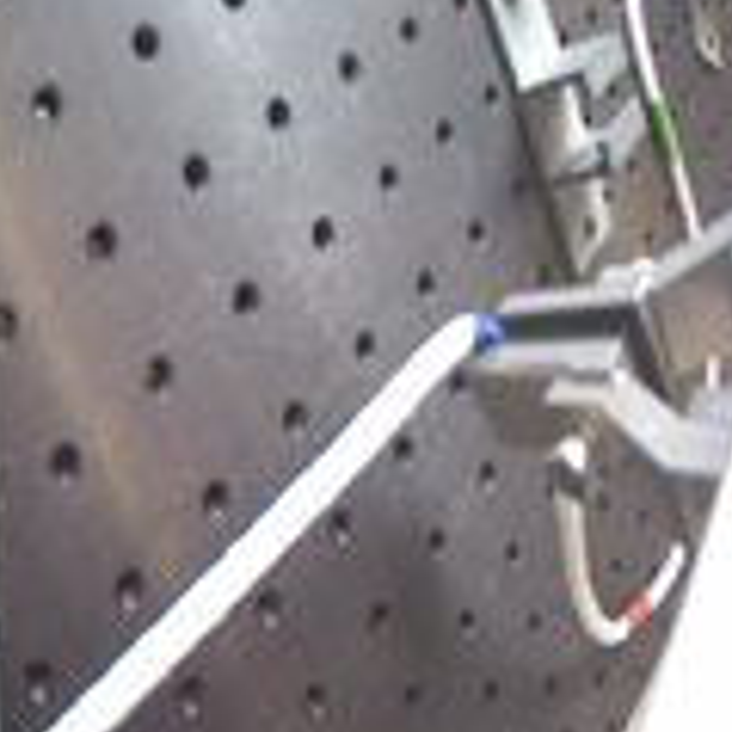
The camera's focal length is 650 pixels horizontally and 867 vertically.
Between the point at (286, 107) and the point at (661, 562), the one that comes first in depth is the point at (286, 107).
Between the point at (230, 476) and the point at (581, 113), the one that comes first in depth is the point at (230, 476).
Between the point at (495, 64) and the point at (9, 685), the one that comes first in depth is the point at (9, 685).
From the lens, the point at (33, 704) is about 11.2 cm away.
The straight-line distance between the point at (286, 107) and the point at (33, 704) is 11.5 cm.
